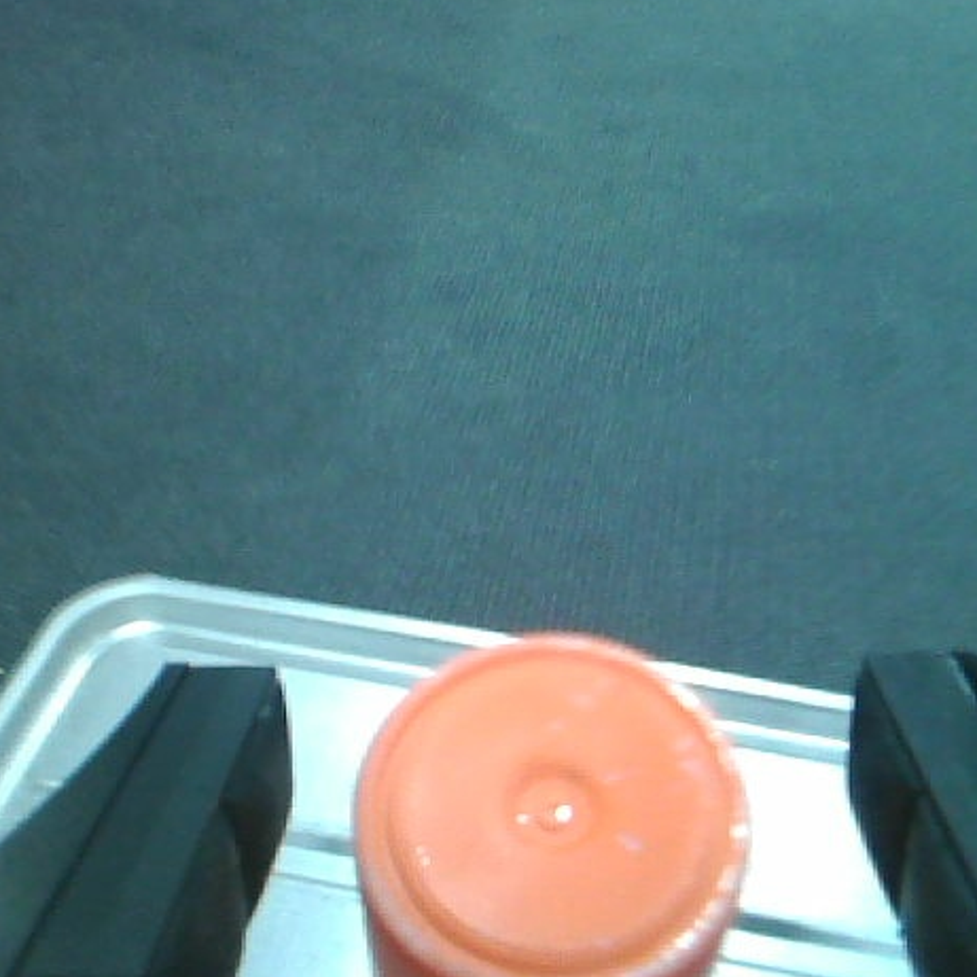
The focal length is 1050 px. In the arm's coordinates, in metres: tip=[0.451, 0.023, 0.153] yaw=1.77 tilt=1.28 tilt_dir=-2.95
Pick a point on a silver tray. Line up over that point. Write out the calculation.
Silver tray: at (814, 920)
Where the gripper would land: (560, 702)
Offset right in the image: about 0.050 m
Offset up in the image: about 0.021 m, ignoring height (the point only appears below the landing spot because of the viewpoint)
Image right, in the arm's axes = (cos(yaw), sin(yaw)) = (cos(1.77), sin(1.77)) = (-0.198, 0.980)
Image up, in the arm's axes = (-sin(yaw), cos(yaw)) = (-0.980, -0.198)
Move = offset right * image right + offset up * image up = 0.050 * (-0.198, 0.980) + 0.021 * (-0.980, -0.198) = (-0.030, 0.045) m
Target = tip + move = (0.451, 0.023) + (-0.030, 0.045) = (0.421, 0.068) m
Length of the move = sqrt((-0.030)^2 + 0.045^2) = 0.054 m
Lined up already (within 0.02 m)? 0.054 >= 0.02, so no
